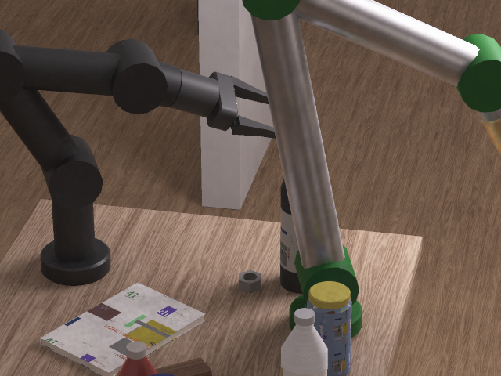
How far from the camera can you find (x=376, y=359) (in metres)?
3.160

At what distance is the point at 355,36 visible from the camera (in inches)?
117.97

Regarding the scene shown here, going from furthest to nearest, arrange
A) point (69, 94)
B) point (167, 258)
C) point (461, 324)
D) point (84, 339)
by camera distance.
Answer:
point (69, 94) > point (461, 324) > point (167, 258) > point (84, 339)

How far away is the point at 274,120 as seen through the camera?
3044 millimetres

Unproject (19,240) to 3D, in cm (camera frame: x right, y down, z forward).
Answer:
(-41.4, 9.3, 350.6)

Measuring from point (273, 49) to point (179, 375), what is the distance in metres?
0.538

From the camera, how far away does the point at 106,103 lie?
18.422 feet

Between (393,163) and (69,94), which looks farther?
(69,94)

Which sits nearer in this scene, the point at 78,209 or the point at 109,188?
the point at 78,209

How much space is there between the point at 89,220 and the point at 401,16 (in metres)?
0.683

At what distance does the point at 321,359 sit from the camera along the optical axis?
114.12 inches

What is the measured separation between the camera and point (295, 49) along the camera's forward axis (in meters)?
2.973

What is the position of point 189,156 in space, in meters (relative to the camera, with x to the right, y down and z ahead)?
(-0.167, -0.086, 5.322)

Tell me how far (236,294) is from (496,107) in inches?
22.46

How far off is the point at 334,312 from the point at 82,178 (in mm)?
520

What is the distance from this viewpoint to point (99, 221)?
3.565m

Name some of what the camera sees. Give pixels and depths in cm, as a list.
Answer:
- nut [250,281]: 333.6 cm
- book [121,326]: 322.8 cm

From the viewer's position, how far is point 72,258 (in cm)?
336.5
